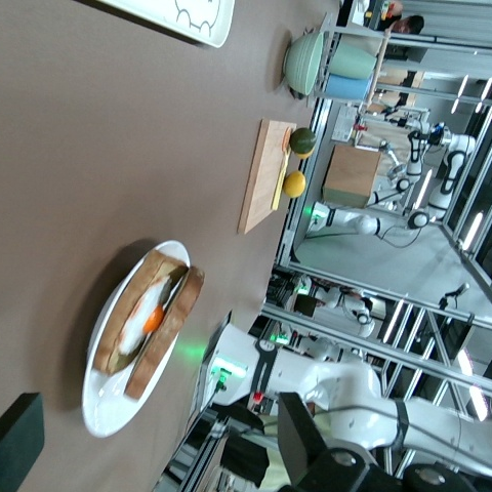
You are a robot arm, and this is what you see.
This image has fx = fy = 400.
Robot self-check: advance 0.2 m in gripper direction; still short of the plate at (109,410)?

yes

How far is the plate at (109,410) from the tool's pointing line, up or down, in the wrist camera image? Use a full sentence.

To line the gripper up with the plate at (109,410) in its own frame, it must move 0.131 m down.

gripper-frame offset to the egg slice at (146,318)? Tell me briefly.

Shift 0.030 m left, 0.024 m down and 0.226 m forward.

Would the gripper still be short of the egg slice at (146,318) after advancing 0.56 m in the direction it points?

no

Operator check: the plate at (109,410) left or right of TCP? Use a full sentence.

Relative to the end effector, the plate at (109,410) falls on the left.

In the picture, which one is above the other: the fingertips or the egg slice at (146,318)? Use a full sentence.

In the picture, the egg slice at (146,318) is above the fingertips.

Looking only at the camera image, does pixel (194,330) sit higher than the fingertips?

Yes.

